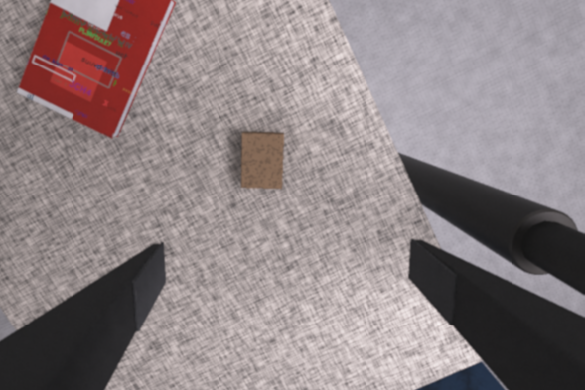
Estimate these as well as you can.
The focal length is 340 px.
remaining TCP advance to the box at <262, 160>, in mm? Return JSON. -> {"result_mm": 292}
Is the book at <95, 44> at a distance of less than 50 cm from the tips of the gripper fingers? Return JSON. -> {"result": true}
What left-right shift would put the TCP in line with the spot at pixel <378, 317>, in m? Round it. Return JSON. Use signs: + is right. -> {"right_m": 0.16}
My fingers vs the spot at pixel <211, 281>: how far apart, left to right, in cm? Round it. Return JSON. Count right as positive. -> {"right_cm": -8}
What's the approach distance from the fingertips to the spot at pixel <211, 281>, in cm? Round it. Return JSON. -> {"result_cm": 32}
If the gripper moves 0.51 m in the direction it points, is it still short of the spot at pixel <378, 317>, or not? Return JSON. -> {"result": false}
